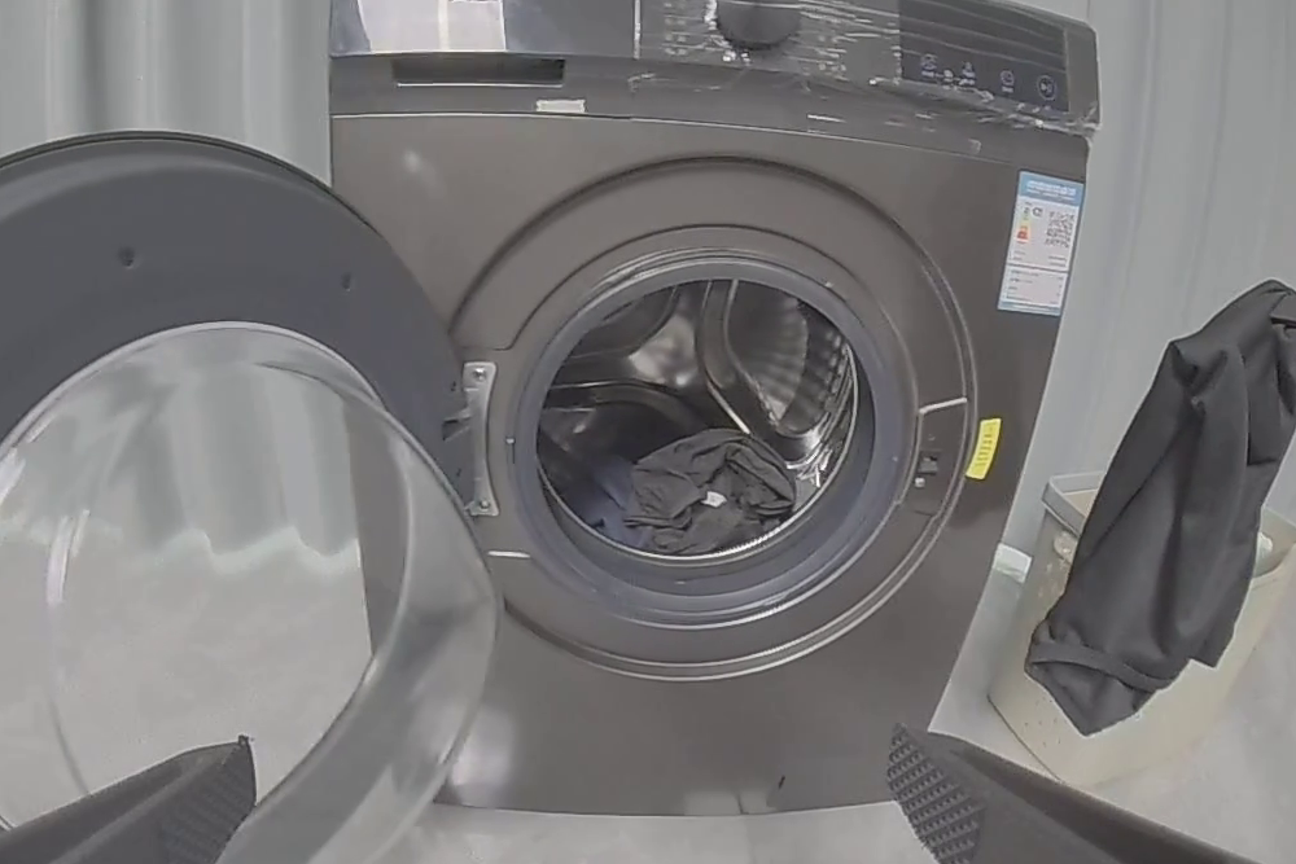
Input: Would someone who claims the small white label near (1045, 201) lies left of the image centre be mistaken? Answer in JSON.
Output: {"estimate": "yes"}
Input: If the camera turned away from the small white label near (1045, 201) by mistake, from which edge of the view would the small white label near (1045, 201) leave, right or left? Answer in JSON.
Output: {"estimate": "right"}
